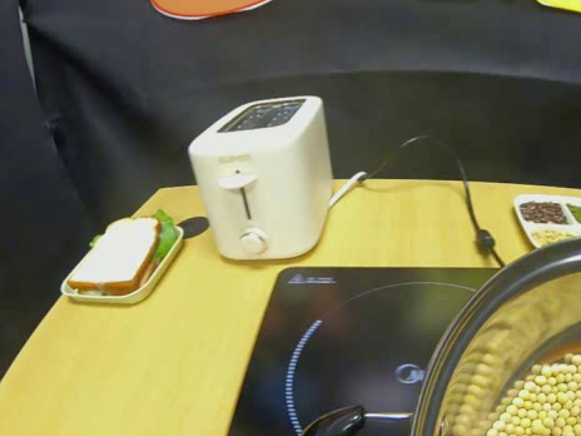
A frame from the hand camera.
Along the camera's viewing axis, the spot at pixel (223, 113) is 0.689 m out.
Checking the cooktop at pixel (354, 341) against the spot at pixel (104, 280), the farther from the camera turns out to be the spot at pixel (104, 280).
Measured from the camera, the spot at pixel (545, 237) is 0.423 m away.
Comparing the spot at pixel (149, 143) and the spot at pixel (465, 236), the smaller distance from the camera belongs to the spot at pixel (465, 236).
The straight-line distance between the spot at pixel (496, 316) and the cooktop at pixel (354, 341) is 0.146 m.
